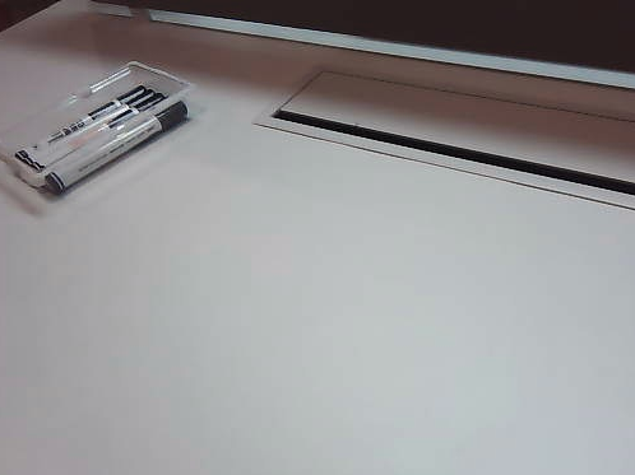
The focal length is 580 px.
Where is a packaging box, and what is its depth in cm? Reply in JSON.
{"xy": [86, 116], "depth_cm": 56.1}
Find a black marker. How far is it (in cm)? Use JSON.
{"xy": [117, 145], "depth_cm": 52.3}
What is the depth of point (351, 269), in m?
0.40
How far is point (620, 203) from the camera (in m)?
0.41
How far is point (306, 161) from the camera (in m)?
0.50
